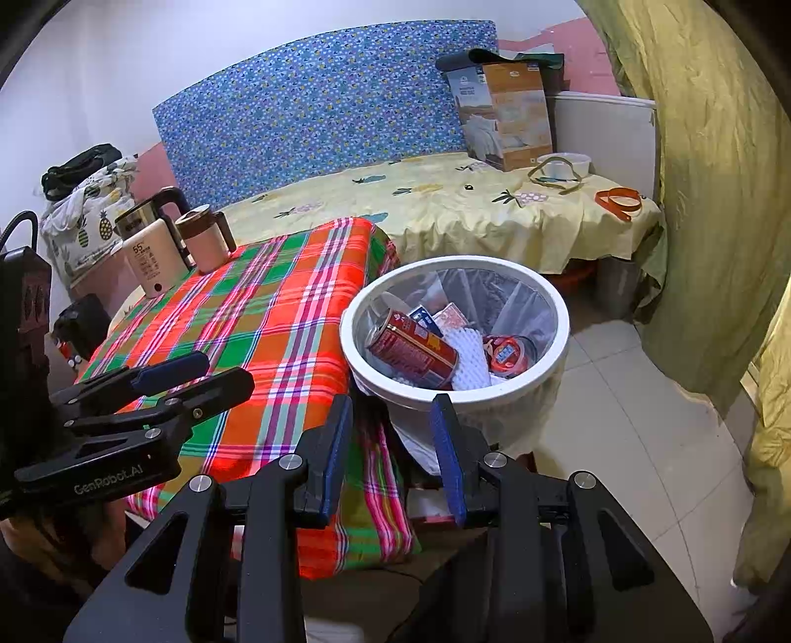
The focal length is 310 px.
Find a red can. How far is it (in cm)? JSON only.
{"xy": [413, 348], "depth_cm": 28.5}
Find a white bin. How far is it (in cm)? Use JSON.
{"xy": [555, 356], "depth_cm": 23.0}
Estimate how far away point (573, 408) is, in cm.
70.0
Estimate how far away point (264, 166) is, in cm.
138.2
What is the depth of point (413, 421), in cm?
26.5
